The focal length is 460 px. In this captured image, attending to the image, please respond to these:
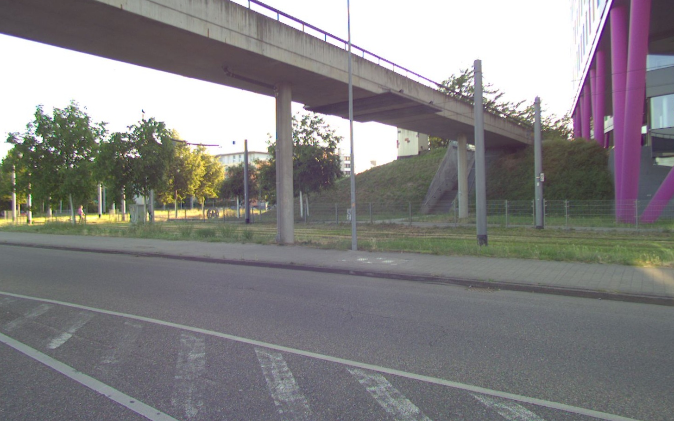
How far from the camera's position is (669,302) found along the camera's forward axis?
773 centimetres

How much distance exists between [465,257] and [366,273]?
3322 mm

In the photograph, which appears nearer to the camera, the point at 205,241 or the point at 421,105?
the point at 205,241

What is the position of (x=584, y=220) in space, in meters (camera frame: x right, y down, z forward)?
(13.89, 0.51, 27.50)

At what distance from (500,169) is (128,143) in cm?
2821

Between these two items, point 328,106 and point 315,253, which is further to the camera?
point 328,106

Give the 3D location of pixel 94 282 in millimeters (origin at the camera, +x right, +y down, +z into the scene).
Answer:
(-4988, 1440, 9133)

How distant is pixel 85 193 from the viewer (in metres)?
26.4

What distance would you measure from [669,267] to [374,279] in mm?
6237

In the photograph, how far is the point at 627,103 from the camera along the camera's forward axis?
23160 mm

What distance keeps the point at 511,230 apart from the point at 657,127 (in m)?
21.3

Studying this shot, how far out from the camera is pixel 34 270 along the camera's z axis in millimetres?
10916

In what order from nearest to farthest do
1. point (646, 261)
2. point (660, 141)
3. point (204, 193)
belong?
point (646, 261), point (660, 141), point (204, 193)

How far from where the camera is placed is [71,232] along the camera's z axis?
24344 mm

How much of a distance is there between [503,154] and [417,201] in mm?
8212

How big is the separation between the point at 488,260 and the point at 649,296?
4.20m

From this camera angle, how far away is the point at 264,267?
39.5ft

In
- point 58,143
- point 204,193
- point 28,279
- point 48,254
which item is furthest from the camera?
point 204,193

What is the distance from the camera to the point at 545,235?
844 inches

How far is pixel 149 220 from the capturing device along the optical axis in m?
27.5

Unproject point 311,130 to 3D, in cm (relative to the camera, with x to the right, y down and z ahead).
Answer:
(-195, -581, 3431)

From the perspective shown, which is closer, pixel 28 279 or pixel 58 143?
pixel 28 279

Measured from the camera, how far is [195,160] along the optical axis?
177 ft
